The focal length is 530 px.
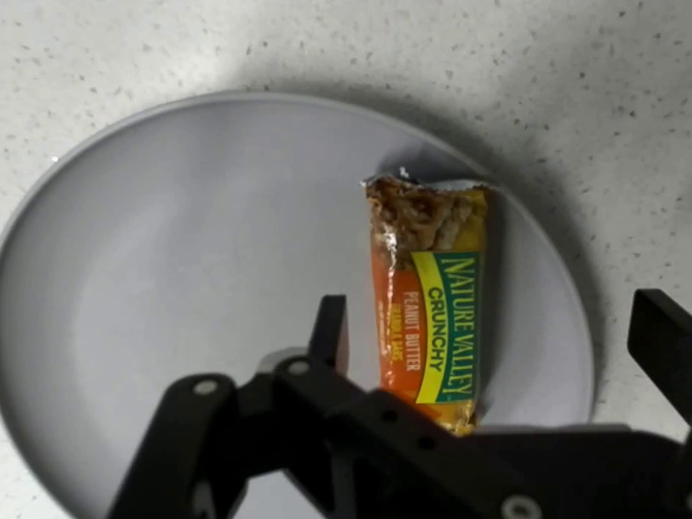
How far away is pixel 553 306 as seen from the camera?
8.33 inches

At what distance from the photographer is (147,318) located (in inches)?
9.63

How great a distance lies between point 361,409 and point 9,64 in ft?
0.659

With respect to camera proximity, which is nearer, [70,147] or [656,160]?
[656,160]

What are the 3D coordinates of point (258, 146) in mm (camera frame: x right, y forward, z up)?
(-33, 203, 43)

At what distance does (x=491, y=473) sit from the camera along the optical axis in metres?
0.074

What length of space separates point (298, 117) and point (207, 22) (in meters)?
0.047

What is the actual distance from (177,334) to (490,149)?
6.29 inches

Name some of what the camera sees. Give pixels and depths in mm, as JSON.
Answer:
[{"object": "granola bar", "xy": [421, 310], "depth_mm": 199}, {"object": "plate", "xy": [169, 288], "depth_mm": 238}]

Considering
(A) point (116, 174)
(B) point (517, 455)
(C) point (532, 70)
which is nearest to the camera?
(B) point (517, 455)

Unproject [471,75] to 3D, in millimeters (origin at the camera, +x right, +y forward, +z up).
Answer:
(46, 191, 68)

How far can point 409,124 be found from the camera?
186 millimetres

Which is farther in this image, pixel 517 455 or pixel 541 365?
pixel 541 365

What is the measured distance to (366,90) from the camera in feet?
0.647

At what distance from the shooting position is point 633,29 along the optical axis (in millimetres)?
178

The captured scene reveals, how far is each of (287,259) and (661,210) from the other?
15.4 centimetres

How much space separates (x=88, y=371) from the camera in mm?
258

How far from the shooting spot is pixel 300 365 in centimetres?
11.5
